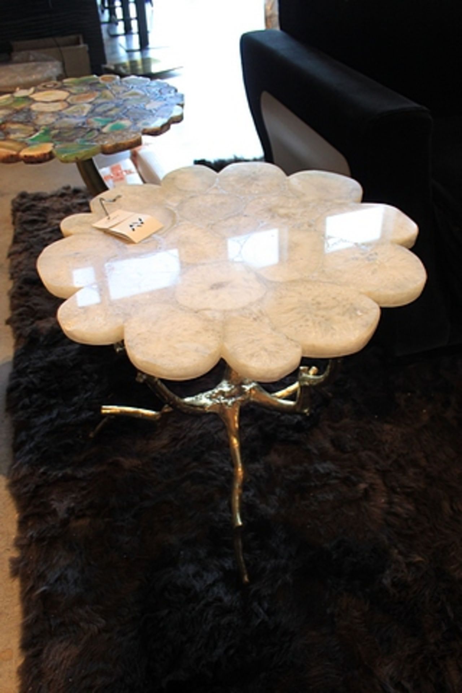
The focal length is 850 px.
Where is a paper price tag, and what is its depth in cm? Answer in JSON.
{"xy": [129, 225], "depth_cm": 144.4}
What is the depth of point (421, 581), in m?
1.41
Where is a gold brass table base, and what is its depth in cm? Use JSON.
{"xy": [230, 414], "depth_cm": 146.5}
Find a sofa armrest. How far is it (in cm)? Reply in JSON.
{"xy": [343, 114], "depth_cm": 160.8}
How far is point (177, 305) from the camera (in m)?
1.30
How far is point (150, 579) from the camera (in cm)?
142.6
